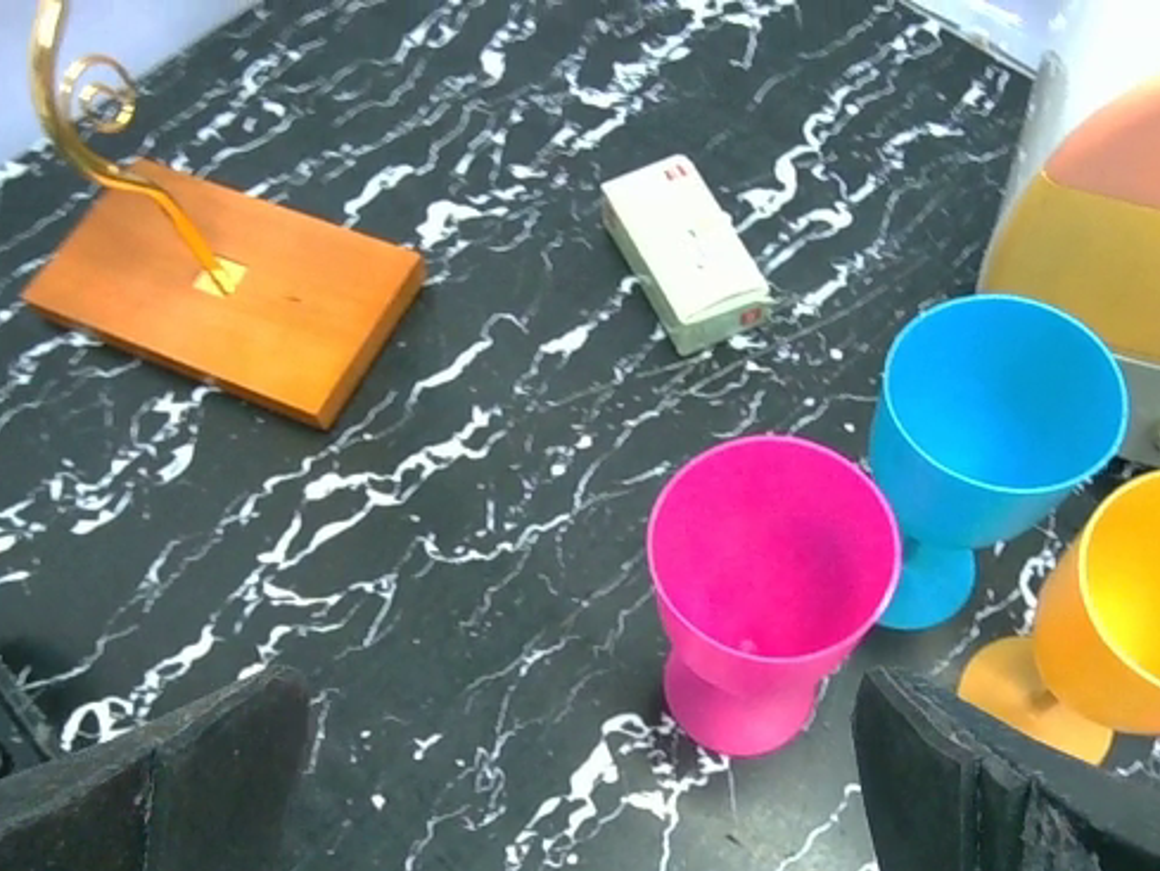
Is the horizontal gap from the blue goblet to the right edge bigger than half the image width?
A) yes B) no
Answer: B) no
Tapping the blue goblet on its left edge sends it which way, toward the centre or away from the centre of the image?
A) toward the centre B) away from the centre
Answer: B) away from the centre
